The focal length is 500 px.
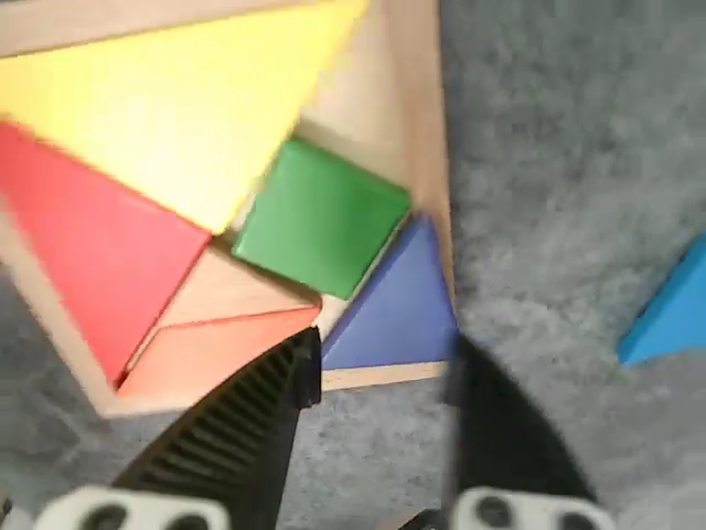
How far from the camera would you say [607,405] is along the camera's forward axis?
0.606 feet

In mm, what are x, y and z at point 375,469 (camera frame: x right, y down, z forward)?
(12, 87, 207)

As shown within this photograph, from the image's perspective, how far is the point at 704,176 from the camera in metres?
0.137

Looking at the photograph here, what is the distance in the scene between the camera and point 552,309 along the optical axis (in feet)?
0.531

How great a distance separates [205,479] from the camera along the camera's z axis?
0.265 feet

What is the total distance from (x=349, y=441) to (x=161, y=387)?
75 mm

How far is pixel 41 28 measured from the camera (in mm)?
107

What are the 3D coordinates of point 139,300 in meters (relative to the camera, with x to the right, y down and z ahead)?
(-0.061, 0.012, 0.147)

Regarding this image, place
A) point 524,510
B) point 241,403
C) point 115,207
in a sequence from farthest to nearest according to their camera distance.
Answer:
point 115,207
point 241,403
point 524,510

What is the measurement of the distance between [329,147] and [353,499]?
16.0cm

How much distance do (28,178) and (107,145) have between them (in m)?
0.024

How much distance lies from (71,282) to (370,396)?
0.106m

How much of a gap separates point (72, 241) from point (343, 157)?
0.252 ft

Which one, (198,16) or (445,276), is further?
(445,276)

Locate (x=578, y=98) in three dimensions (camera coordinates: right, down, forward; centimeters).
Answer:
(5.8, -4.0, 12.6)

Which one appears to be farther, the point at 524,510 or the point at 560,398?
the point at 560,398

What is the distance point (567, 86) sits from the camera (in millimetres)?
124

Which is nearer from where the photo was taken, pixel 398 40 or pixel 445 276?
pixel 398 40

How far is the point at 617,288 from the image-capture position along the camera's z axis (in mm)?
157

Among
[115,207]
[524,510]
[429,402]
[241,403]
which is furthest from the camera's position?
[429,402]

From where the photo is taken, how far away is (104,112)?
11.7 cm

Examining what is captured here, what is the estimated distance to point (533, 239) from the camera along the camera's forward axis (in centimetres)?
14.8
